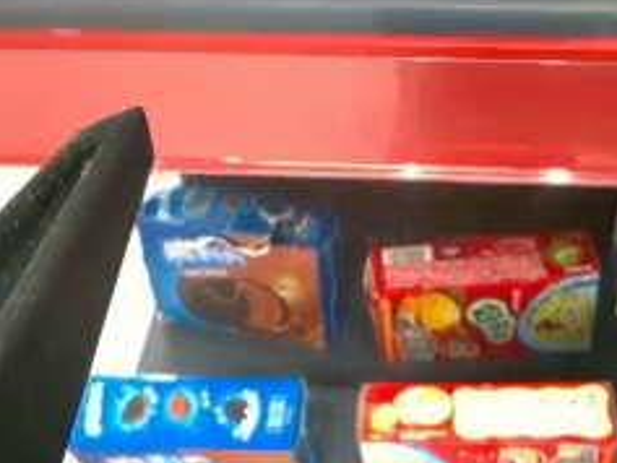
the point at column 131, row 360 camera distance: 62.5cm
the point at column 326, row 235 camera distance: 53.3cm
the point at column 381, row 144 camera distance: 22.4cm
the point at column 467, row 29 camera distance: 21.0cm
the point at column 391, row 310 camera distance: 53.3cm
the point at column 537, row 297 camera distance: 52.1cm
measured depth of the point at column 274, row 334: 59.0cm
